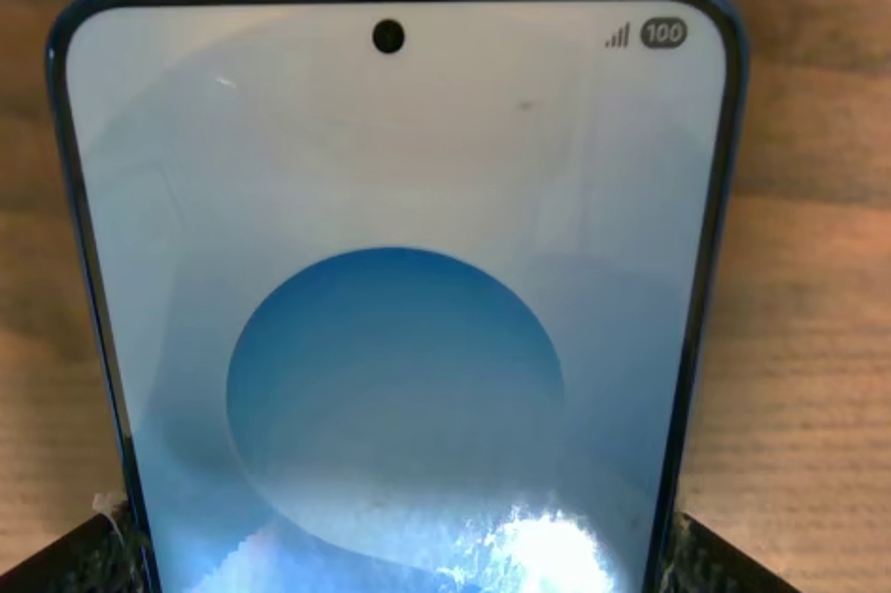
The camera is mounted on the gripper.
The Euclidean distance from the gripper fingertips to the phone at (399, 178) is 6 cm.
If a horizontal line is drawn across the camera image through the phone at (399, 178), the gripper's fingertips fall below it.
